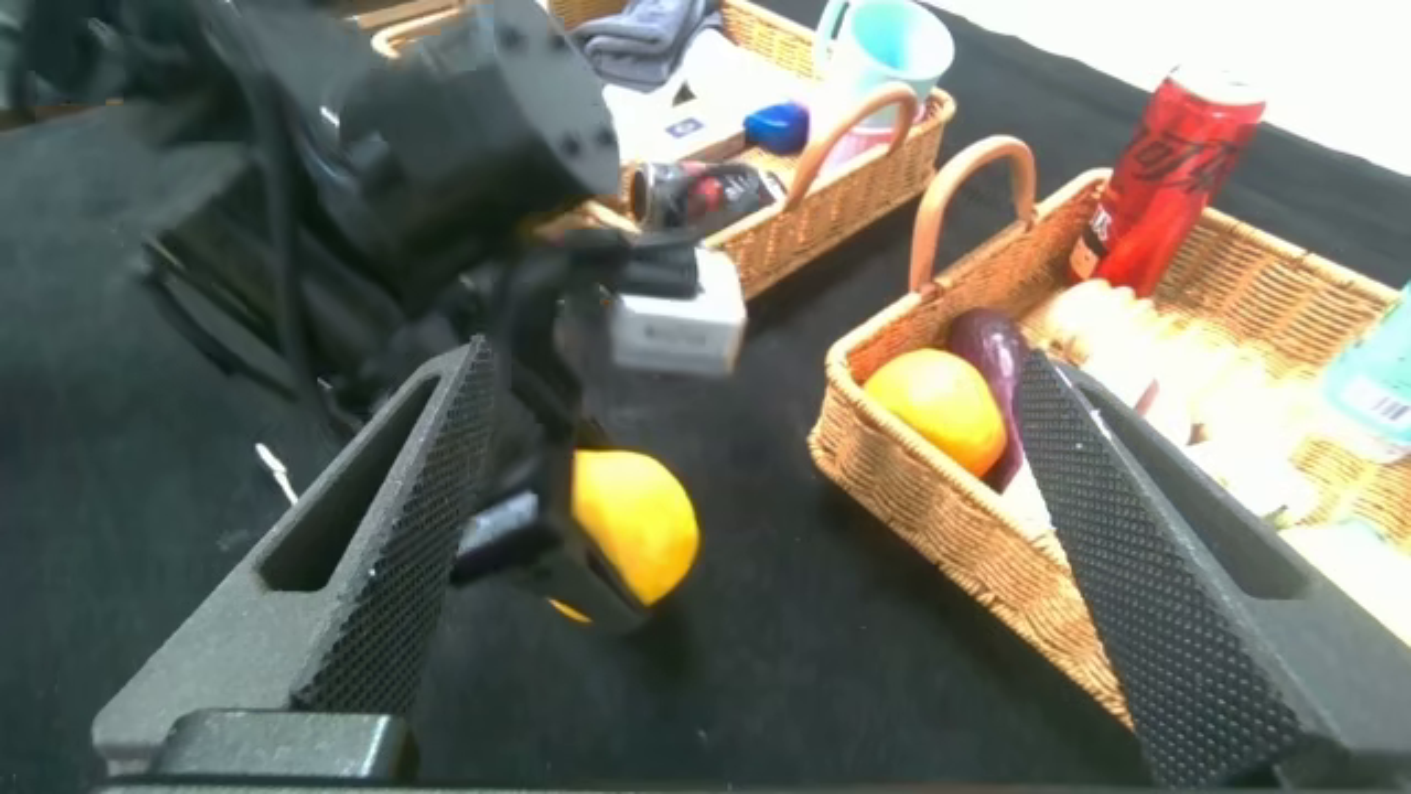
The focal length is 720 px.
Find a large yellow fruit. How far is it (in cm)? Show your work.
Position in the image: (929, 387)
Endpoints: (894, 360), (1004, 444)
Span in pixels = √((1004 - 894)² + (444 - 360)²) = 138 px
Actual span ≈ 6.6 cm
Distance = focal length × actual span / span in pixels = 720 × 6.6 / 138 = 34.4 cm
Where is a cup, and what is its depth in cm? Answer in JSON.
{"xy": [889, 40], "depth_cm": 53.7}
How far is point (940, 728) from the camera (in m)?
0.309
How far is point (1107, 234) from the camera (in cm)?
44.7
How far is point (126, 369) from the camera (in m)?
0.433
